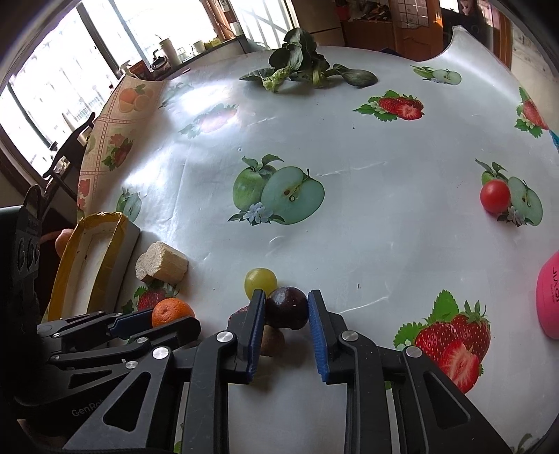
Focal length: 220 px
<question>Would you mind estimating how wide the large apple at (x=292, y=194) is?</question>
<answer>1.9 in.</answer>
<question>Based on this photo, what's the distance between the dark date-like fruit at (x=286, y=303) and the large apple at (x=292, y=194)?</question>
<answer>4.1 in.</answer>
